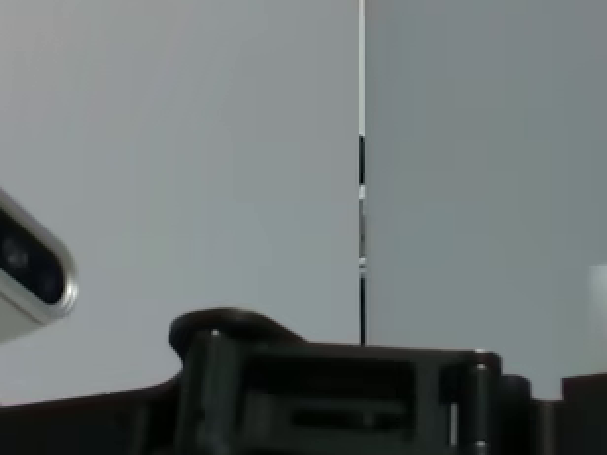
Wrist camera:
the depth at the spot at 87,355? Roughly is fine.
80 cm
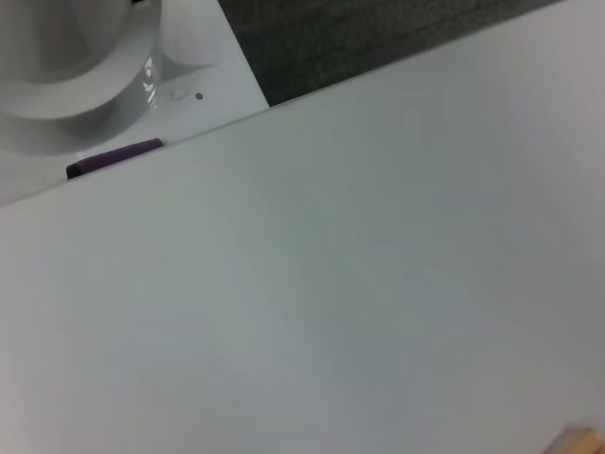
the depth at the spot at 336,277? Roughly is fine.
22 cm
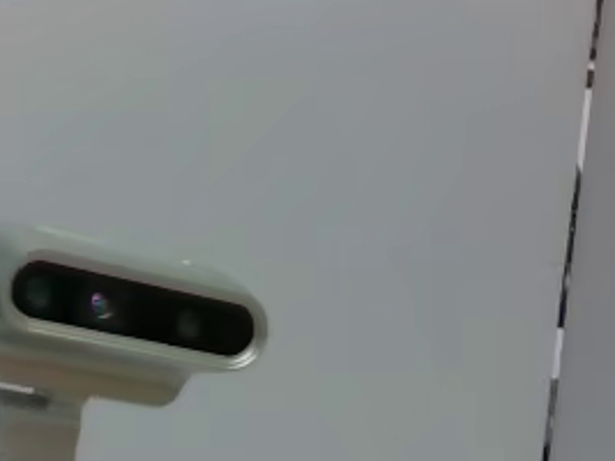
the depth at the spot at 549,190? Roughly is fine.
94 cm
